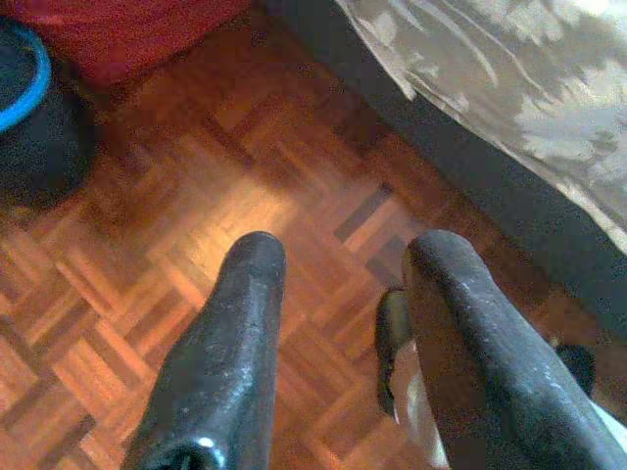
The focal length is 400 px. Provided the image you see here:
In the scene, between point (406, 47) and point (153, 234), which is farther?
point (153, 234)

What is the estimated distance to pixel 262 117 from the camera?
62.7 cm

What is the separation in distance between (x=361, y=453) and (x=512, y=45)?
56.8cm

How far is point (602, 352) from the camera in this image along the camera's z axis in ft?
1.996

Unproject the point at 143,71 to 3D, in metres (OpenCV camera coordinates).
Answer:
(-0.270, -0.256, 0.618)

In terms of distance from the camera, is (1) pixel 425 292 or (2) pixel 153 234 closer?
(1) pixel 425 292

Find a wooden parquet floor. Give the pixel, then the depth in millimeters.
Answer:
[197, 225], 618 millimeters

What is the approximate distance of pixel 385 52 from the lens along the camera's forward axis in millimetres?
431

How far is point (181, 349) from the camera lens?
6.1cm

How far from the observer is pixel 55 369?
60.1 cm

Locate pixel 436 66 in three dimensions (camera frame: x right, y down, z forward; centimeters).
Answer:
(12.0, -16.6, 38.5)

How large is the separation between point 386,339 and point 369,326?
32 millimetres

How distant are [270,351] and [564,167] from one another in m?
0.403

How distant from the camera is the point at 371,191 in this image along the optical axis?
62.3 cm

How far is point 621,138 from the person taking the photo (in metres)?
0.309

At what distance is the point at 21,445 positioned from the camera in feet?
1.945

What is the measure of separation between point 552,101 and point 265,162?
1.339 feet

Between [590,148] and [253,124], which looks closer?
[590,148]
